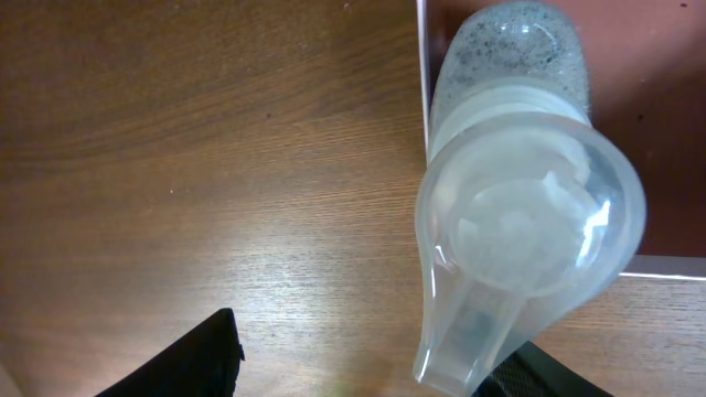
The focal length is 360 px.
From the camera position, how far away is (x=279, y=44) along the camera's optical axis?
232mm

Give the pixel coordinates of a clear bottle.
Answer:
[530,221]

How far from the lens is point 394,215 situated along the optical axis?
0.25m

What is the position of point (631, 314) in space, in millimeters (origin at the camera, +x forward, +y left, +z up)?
(223, -174, -73)

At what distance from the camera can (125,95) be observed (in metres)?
0.29

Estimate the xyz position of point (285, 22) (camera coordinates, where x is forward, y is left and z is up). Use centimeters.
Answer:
(22.5, 4.4, 11.2)

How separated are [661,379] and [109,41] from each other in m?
0.46

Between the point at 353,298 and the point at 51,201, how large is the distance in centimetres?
33.8

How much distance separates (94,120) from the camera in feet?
1.02

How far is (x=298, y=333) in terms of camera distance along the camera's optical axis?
325 millimetres

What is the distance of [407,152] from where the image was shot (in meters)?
0.23

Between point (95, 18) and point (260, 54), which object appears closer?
point (260, 54)

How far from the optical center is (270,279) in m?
0.31

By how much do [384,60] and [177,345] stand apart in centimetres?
19.0

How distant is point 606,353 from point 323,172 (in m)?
0.23

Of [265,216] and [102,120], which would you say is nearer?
[265,216]

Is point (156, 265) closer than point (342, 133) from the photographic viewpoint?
No

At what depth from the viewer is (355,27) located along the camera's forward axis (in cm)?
21.3
